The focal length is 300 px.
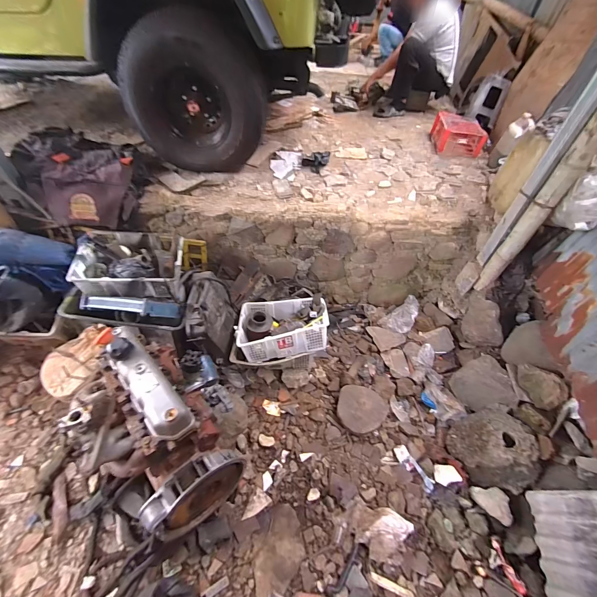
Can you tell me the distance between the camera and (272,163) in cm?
193.6

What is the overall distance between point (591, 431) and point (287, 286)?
151.2 cm

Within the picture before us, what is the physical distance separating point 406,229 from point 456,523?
4.659ft

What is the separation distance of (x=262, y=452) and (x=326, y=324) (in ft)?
2.271

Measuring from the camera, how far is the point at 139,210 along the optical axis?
1645 millimetres

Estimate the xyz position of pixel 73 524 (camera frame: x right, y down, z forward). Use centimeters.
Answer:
(-89.2, 89.6, 118.7)

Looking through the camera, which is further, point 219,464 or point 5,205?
point 5,205

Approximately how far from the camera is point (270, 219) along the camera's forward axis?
1.669 m

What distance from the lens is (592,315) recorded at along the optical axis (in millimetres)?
1221

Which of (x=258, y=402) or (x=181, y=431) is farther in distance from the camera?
(x=258, y=402)

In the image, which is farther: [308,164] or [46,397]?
[308,164]

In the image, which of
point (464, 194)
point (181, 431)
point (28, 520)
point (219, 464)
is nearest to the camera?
point (181, 431)

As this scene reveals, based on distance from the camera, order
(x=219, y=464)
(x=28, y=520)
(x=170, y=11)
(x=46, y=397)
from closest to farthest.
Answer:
(x=219, y=464) < (x=28, y=520) < (x=170, y=11) < (x=46, y=397)

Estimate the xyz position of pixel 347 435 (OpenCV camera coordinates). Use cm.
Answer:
(24.8, 69.3, 152.0)

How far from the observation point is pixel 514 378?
1.490 metres

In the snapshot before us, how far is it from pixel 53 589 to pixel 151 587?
1.156 ft

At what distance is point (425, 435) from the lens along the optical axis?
1.558 metres

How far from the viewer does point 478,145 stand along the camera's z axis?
2.095m

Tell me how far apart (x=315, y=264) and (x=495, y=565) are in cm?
160.0

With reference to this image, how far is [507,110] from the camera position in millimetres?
2160

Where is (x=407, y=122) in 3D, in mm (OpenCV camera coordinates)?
(895, -1445, 2453)

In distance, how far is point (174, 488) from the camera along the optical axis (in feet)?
3.189

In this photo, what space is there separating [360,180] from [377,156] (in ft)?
1.054
